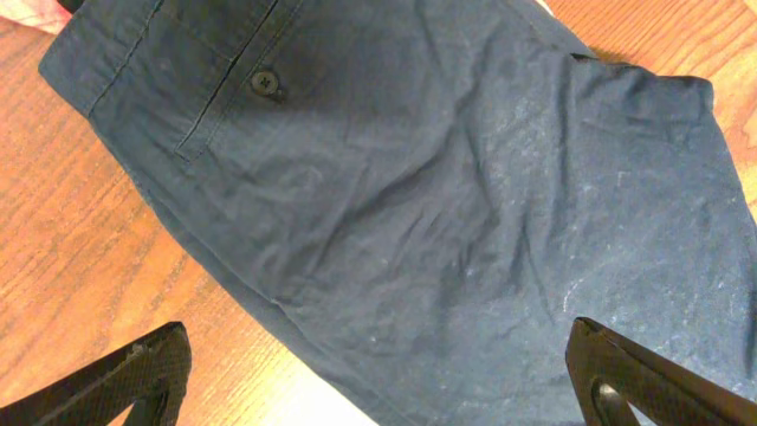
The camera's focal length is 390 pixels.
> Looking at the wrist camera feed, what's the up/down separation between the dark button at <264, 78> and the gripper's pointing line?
Up by 4.8 cm.
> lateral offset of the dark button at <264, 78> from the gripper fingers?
Left by 6.9 cm.
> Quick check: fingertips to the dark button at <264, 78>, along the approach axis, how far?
17.4 cm.
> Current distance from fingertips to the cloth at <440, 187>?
16.6 cm.
